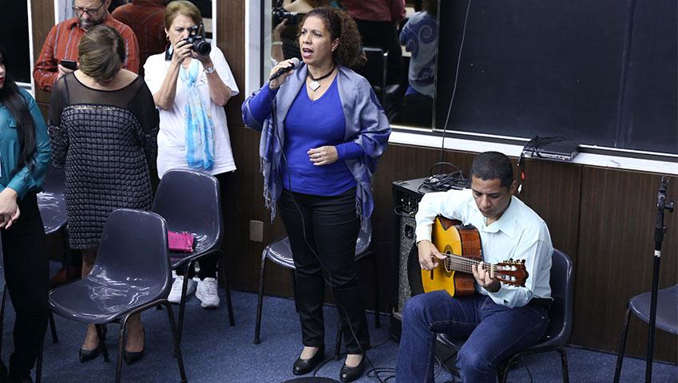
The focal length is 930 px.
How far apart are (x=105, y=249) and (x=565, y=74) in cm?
231

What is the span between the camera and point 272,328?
4840 mm

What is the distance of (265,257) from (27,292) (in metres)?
1.19

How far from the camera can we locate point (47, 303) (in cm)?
394

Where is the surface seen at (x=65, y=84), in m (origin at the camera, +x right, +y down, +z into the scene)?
(-1.22, -0.47, 4.14)

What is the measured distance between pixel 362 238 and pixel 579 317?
44.5 inches

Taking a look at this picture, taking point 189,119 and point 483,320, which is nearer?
point 483,320

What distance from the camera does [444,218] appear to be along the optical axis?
381cm

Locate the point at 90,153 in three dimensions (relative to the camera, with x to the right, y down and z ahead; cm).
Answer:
(-110, -17, 414)

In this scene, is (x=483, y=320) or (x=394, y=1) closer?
(x=483, y=320)

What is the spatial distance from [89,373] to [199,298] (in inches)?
37.0

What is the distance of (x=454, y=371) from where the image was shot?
14.0 ft

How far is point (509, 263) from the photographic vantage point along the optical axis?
336 centimetres

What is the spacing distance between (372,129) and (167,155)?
1.37 meters

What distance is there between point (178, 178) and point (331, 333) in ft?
3.62

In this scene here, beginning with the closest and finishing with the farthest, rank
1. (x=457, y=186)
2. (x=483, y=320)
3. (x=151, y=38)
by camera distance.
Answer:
(x=483, y=320)
(x=457, y=186)
(x=151, y=38)

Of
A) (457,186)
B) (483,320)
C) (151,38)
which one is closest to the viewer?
(483,320)

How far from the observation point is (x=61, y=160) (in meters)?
4.29

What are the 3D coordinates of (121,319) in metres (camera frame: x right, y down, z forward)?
(-0.90, 0.53, 3.85)

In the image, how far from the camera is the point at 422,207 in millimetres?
3891

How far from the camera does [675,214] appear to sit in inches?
168

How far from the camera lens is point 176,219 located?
15.5ft
